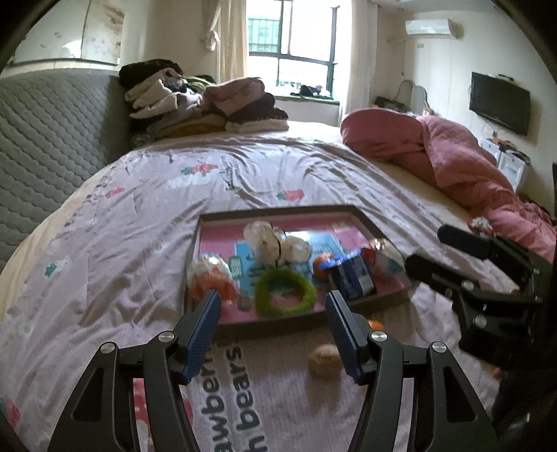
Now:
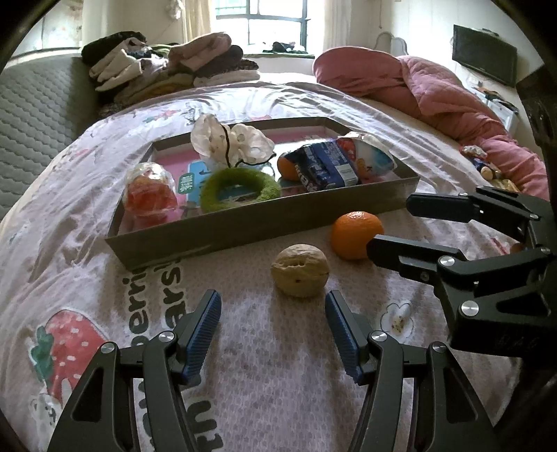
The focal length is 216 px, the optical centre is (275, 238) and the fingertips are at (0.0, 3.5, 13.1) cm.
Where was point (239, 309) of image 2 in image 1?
[285, 381]
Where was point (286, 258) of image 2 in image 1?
[320, 355]
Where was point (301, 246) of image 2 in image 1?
[329, 347]
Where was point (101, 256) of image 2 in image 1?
[163, 324]
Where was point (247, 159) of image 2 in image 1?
[291, 261]
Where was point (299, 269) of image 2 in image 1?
[327, 363]
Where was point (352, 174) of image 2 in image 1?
[369, 283]
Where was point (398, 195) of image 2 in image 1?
[402, 296]
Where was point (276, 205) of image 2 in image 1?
[315, 314]
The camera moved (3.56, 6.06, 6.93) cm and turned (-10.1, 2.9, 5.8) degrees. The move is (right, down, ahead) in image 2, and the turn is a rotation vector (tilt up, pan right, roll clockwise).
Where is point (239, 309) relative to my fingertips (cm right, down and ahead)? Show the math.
Same point in image 1: (285, 381)
Lens distortion: too large to triangulate
Depth by eye ≈ 12.7 cm
Right of the camera ≈ -2.2 cm
Down from the camera ≈ 4.4 cm
Offset = (right, down, depth) - fingertips = (-2.2, 4.4, 12.7) - (0.0, 3.5, 13.1) = (-2.2, 0.9, -0.4) cm
Would the fingertips close on that exact spot? maybe
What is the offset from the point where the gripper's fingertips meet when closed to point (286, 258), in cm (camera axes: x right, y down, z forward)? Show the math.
Same point in image 1: (320, 355)
Lens distortion: too large to triangulate
Depth by eye ≈ 12.5 cm
Right of the camera = (x - centre x) × depth / focal length = (286 - 275) × 12.5 / 216 = 0.6 cm
Down from the camera = (y - centre y) × depth / focal length = (258 - 238) × 12.5 / 216 = 1.2 cm
Offset = (right, down, depth) - fingertips = (0.6, 1.2, 12.5) - (0.0, 3.5, 13.1) = (0.6, -2.3, -0.6) cm
Would the fingertips close on that exact spot? no
